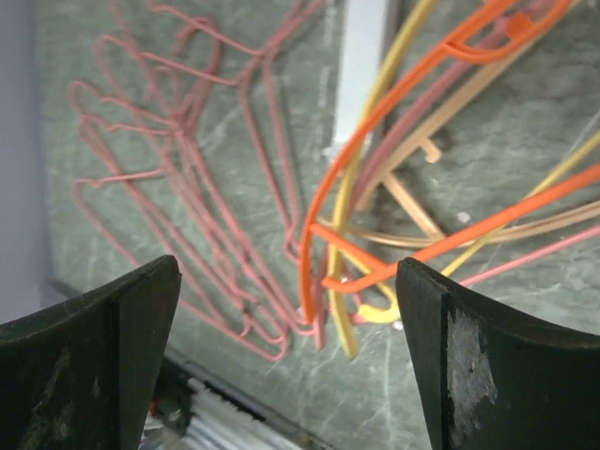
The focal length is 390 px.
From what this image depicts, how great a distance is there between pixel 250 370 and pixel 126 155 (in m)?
0.289

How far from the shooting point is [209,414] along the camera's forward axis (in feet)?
1.473

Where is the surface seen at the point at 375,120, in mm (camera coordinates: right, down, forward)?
(43, -60, 222)

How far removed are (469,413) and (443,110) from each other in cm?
19.3

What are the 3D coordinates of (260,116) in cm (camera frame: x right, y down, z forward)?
(-3.5, -9.5, 34.0)

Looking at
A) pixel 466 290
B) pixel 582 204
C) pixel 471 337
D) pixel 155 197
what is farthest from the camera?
pixel 155 197

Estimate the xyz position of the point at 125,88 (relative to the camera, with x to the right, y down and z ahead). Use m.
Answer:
(-0.203, -0.159, 0.451)

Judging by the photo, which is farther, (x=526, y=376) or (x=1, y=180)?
(x=1, y=180)

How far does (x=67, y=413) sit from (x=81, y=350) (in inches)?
0.48

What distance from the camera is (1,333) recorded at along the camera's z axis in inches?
3.08

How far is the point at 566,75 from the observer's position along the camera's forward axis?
21.0cm

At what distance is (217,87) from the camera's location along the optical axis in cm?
36.6

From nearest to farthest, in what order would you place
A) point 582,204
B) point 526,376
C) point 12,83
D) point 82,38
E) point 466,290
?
point 526,376
point 466,290
point 582,204
point 82,38
point 12,83

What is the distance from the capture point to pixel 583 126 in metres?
0.209

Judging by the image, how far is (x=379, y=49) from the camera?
0.249 metres

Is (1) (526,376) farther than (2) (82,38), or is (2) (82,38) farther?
(2) (82,38)

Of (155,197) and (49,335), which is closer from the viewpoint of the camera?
(49,335)

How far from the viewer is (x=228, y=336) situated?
16.12 inches

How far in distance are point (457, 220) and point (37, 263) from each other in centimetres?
68.4

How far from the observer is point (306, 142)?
1.035 ft

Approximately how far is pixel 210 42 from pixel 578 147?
0.308 m

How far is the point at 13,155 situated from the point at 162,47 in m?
0.363

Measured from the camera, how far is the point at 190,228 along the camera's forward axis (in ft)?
1.373
